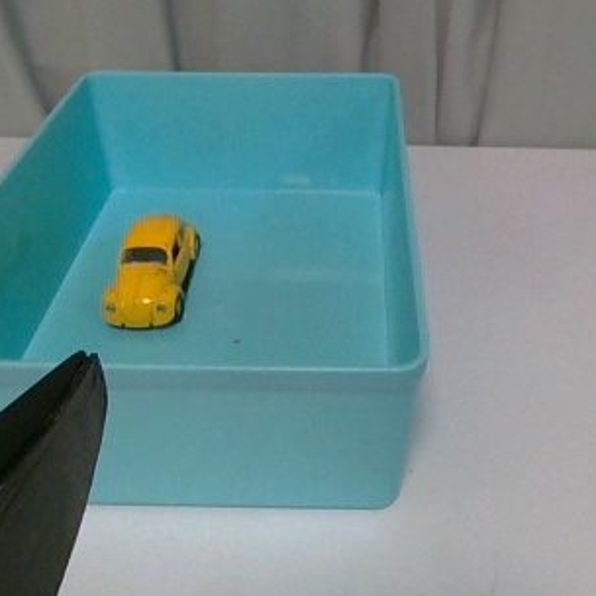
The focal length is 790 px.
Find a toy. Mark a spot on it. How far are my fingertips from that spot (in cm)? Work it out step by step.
Where the fingertips would meet: pixel (405, 358), depth: about 10.2 cm
Toy: pixel (151, 271), depth: about 47.3 cm
Ahead = object depth - fingertip depth = 47.3 - 10.2 = 37.1 cm
Right of the fingertips: about -12.0 cm
Down from the fingertips: about 2.6 cm
Total distance = sqrt(ahead^2 + right^2 + down^2) = sqrt(37.1^2 + (-12.0)^2 + 2.6^2) = 39.1 cm
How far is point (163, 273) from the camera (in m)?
0.47
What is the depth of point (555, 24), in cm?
61.2
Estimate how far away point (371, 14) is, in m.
0.62
